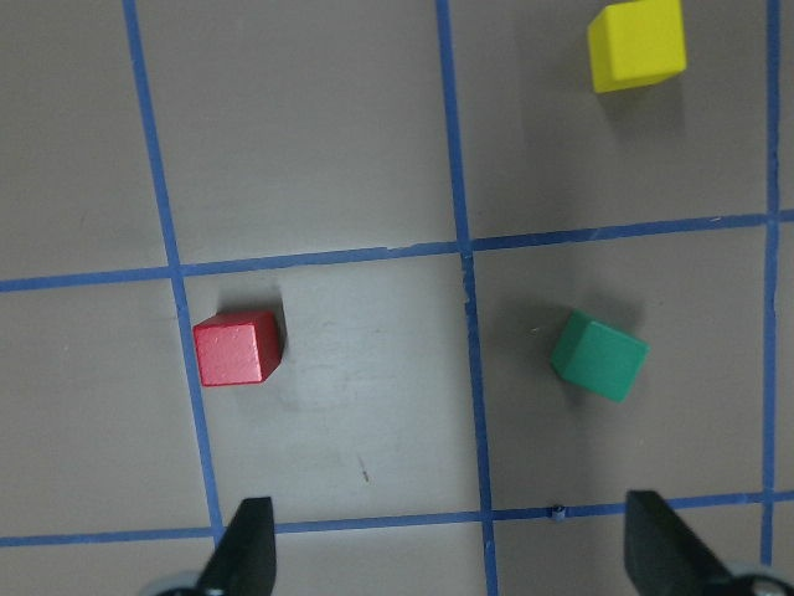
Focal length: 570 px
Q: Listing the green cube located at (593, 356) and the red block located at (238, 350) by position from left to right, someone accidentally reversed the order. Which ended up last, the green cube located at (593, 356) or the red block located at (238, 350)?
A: the red block
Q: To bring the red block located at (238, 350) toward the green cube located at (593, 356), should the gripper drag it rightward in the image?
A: yes
